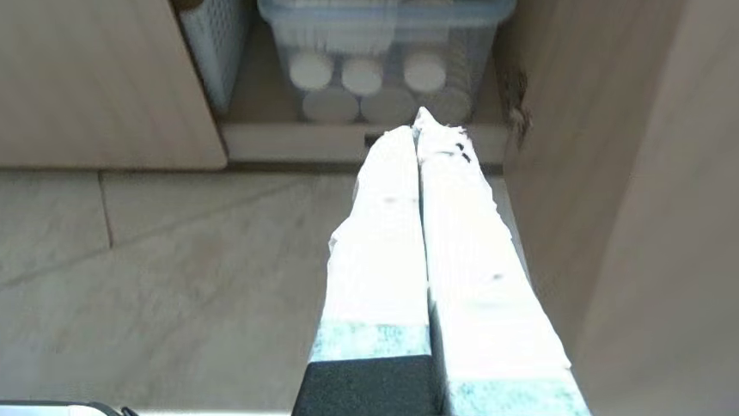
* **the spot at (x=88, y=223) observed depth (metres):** 0.84
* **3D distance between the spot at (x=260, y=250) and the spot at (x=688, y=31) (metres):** 0.62
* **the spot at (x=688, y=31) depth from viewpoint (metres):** 0.36
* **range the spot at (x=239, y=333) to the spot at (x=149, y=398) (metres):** 0.13
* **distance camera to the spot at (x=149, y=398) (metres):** 0.71
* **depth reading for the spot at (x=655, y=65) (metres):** 0.40
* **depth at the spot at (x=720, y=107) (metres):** 0.34
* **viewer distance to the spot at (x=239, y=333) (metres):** 0.75
